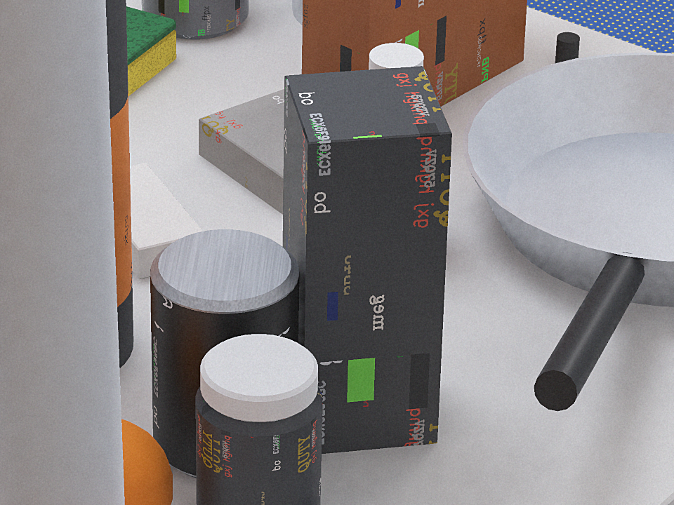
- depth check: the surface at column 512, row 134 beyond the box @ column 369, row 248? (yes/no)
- yes
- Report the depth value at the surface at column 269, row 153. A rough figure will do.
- 1.7 meters
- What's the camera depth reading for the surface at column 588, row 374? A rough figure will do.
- 1.4 meters
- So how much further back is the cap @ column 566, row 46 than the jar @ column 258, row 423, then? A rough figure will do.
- 0.5 meters
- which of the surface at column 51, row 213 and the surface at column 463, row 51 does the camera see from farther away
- the surface at column 463, row 51
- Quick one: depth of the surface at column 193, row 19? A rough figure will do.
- 1.8 meters
